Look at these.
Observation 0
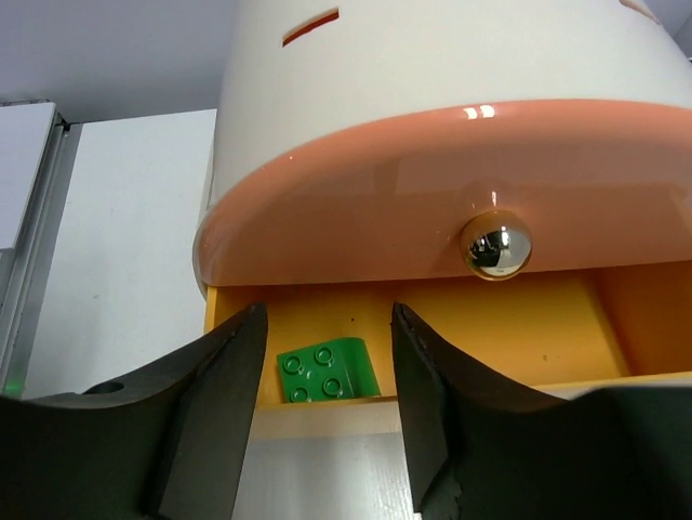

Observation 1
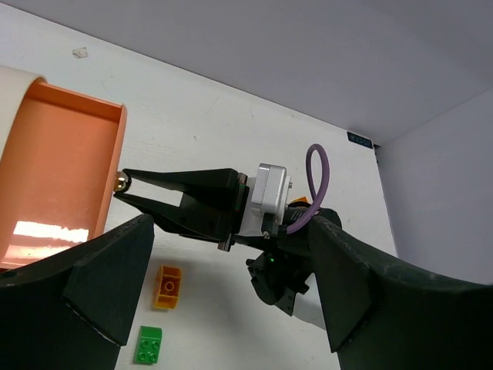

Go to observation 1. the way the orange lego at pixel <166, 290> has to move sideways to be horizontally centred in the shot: right.
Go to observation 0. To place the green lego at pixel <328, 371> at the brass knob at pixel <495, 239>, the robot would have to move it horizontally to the right in the image.
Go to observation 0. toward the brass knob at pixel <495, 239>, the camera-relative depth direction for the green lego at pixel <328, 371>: closer
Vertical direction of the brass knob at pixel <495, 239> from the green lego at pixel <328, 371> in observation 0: up
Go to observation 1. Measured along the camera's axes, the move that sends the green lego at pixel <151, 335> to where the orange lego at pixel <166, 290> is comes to 2.1 cm to the right, 6.4 cm up and 1.1 cm forward.
